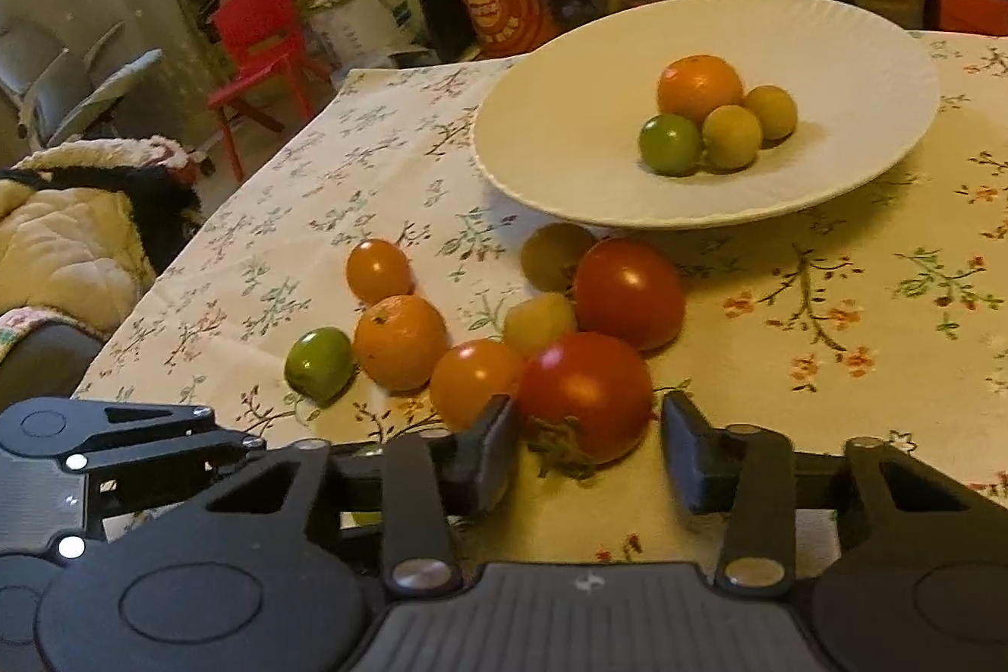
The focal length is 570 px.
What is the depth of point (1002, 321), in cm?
14.5
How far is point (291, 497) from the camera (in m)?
0.068
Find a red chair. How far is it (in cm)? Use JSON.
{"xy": [262, 65], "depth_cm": 131.4}
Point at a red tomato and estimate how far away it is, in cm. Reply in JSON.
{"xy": [588, 392], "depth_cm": 14.7}
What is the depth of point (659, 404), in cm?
16.8
